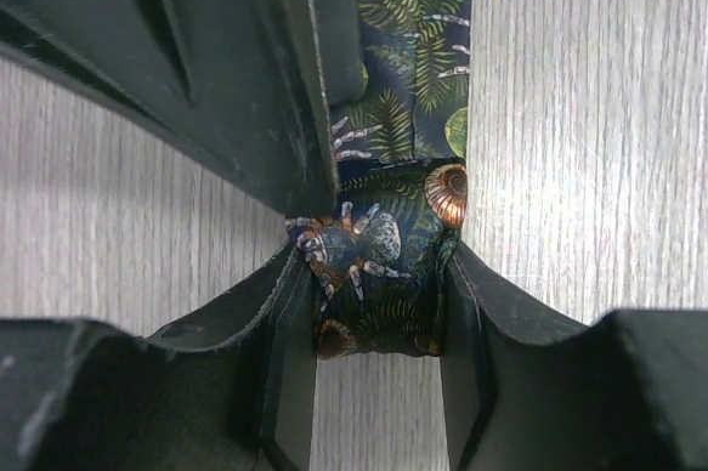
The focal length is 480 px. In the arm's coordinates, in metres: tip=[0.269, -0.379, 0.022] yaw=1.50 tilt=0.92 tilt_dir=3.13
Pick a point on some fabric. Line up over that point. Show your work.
Fabric: at (379, 253)
Where the gripper would land: (379, 240)
Error right in the image ≈ 0.003 m
Error up in the image ≈ -0.001 m
Image right, in the arm's axes = (cos(yaw), sin(yaw)) = (cos(1.50), sin(1.50)) = (0.071, 0.997)
Image up, in the arm's axes = (-sin(yaw), cos(yaw)) = (-0.997, 0.071)
Move = error right * image right + error up * image up = 0.003 * (0.071, 0.997) + (-0.001) * (-0.997, 0.071) = (0.001, 0.003) m
New position = tip + move = (0.269, -0.379) + (0.001, 0.003) = (0.270, -0.376) m
Distance to move = sqrt(0.001^2 + 0.003^2) = 0.003 m
Lined up before moving (within 0.02 m)? 0.003 < 0.02, so yes
